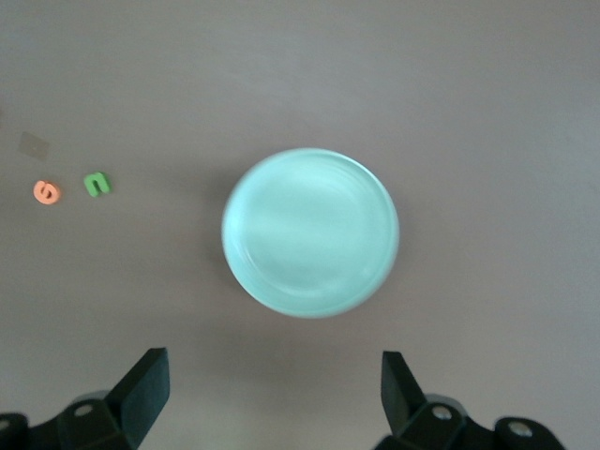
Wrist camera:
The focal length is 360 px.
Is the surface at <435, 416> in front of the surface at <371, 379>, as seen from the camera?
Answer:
yes
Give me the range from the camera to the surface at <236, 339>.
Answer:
The surface at <236, 339> sits about 47.2 centimetres away.
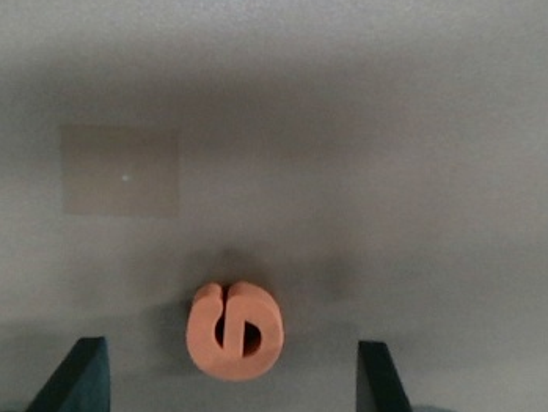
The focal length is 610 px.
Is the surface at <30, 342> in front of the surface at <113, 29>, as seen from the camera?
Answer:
no
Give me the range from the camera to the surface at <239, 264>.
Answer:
The surface at <239, 264> sits about 16.5 centimetres away.
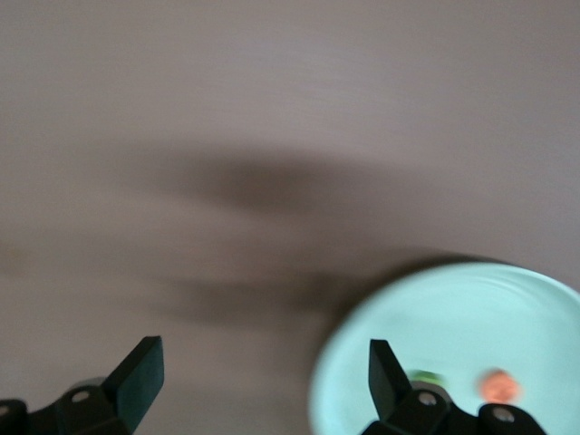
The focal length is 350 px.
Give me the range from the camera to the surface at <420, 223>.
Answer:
The surface at <420, 223> sits about 22.8 centimetres away.
